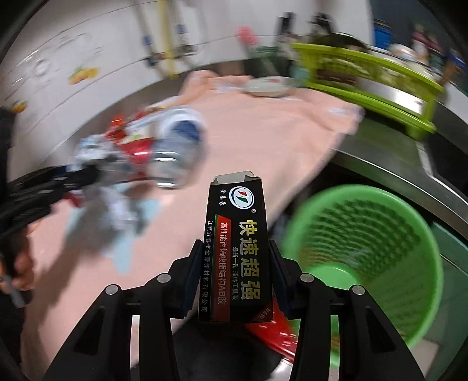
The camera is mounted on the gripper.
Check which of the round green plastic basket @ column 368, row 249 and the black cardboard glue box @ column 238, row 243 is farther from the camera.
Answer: The round green plastic basket is the more distant one.
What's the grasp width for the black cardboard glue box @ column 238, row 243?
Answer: I'd estimate 41 millimetres.
